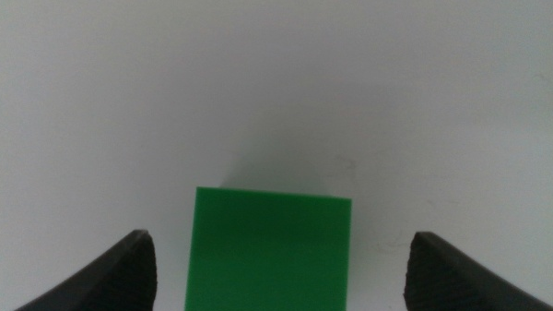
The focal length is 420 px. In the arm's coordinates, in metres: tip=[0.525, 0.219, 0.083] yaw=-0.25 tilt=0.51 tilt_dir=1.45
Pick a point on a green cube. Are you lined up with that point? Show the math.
Green cube: pixel (271, 251)
Where the gripper would land: (283, 252)
Error right in the image ≈ -0.004 m
Error up in the image ≈ 0.001 m
Image right, in the arm's axes = (cos(yaw), sin(yaw)) = (cos(-0.25), sin(-0.25)) = (0.969, -0.247)
Image up, in the arm's axes = (-sin(yaw), cos(yaw)) = (0.247, 0.969)
Move = error right × image right + error up × image up = -0.004 × (0.969, -0.247) + 0.001 × (0.247, 0.969) = (-0.004, 0.002) m
Target = tip + move = (0.525, 0.219) + (-0.004, 0.002) = (0.521, 0.221) m
Length of the move = √((-0.004)² + 0.002²) = 0.004 m
Lined up (within 0.02 m)? 0.004 < 0.02, so yes
